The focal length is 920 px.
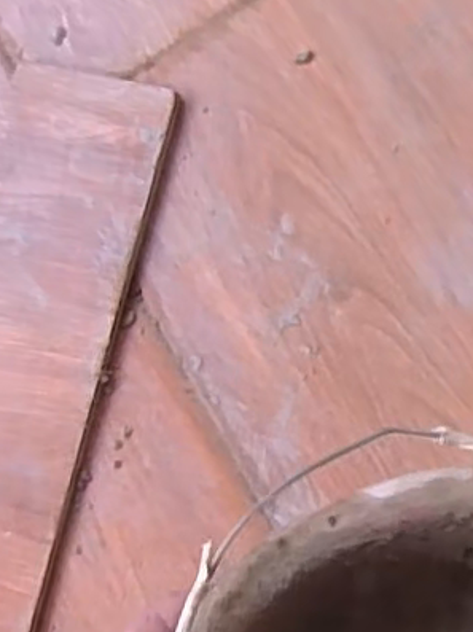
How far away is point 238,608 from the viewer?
1.027 feet

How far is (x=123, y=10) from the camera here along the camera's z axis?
21.11 inches

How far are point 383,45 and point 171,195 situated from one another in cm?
13.7

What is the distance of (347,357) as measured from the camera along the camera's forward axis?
0.48 metres

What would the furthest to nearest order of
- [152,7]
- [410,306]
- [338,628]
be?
[152,7] → [410,306] → [338,628]

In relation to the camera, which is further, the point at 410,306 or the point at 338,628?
the point at 410,306

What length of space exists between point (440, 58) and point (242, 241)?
140 millimetres

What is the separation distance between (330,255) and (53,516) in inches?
8.00

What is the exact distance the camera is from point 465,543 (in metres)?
0.35

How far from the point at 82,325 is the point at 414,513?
24.3 centimetres

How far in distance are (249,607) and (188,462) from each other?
0.17 meters

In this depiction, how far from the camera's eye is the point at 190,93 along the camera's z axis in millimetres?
521

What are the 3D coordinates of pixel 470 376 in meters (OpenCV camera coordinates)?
(0.120, 0.032, 0.469)

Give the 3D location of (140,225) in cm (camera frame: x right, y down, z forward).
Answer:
(-5.2, -4.8, 50.8)

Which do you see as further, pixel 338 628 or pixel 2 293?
pixel 2 293

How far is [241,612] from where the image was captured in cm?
31.3

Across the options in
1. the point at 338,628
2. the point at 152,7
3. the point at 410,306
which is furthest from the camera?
the point at 152,7

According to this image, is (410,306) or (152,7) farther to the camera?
(152,7)

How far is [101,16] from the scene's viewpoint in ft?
1.76

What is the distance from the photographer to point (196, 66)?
1.720 ft

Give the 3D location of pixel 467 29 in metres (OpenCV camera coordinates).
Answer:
(0.121, -0.148, 0.500)

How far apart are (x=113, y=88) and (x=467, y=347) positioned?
9.39 inches

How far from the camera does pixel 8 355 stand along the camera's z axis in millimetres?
506
